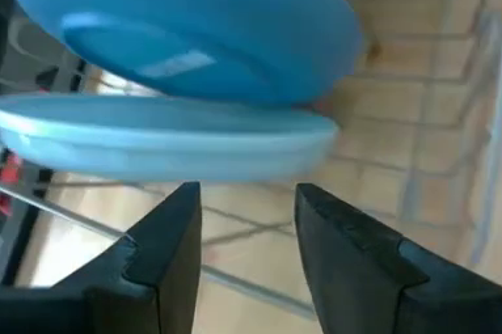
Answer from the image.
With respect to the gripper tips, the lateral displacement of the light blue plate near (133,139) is 0.038 metres to the left.
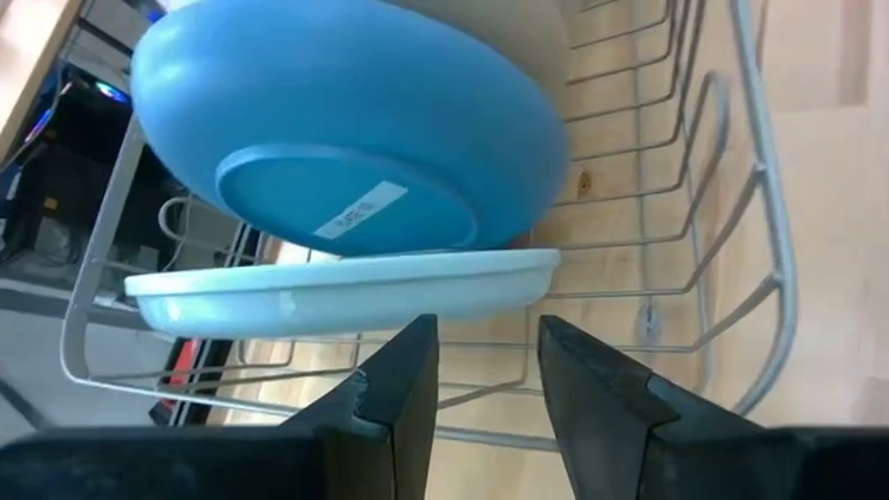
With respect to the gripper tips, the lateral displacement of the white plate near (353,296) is 0.038 metres to the left.
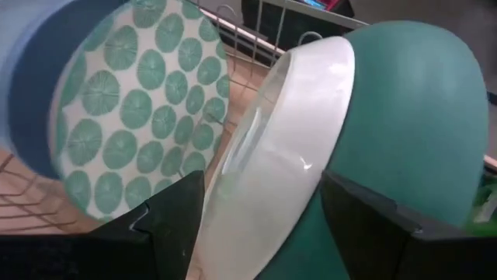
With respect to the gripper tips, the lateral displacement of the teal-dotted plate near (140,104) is 0.101 metres to the left.
